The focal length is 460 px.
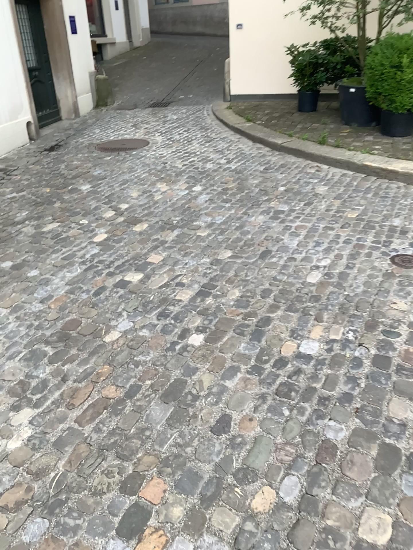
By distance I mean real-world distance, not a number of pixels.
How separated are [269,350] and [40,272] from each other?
5.55ft

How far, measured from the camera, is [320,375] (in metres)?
2.06

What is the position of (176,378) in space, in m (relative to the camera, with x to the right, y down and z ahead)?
(-0.13, 0.50, 2.10)

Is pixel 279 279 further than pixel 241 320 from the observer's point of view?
Yes

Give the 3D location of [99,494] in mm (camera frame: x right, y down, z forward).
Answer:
(-370, 783, 1595)

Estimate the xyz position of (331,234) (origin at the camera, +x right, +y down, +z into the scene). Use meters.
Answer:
(0.92, -0.25, 3.35)

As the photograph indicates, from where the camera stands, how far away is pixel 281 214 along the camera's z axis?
12.2 feet

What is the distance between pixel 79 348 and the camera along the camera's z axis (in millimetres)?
2326

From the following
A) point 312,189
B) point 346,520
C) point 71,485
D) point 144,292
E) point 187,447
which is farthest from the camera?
point 312,189

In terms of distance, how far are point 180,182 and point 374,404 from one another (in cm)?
309

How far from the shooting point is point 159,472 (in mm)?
1658

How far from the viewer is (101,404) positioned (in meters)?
1.97

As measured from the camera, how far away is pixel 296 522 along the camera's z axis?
1.47m

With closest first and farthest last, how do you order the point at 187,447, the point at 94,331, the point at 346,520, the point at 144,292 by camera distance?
the point at 346,520 < the point at 187,447 < the point at 94,331 < the point at 144,292

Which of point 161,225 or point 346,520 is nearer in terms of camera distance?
point 346,520

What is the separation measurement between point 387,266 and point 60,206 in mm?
2896

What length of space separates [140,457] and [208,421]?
31 centimetres

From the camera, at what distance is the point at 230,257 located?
3113 mm

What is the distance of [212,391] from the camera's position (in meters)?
2.01

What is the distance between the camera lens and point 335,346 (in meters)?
2.23

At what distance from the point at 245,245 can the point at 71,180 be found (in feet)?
8.10

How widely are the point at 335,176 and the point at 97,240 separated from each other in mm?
2435

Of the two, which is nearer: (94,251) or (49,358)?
(49,358)
